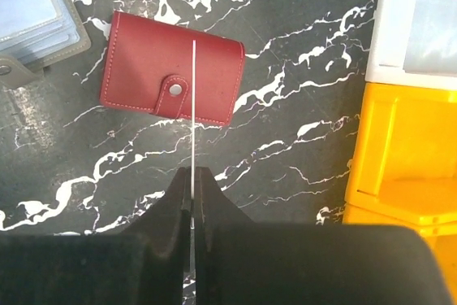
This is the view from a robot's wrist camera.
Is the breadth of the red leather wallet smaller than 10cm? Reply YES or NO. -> YES
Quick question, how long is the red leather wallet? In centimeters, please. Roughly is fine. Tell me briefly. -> It's 10cm long.
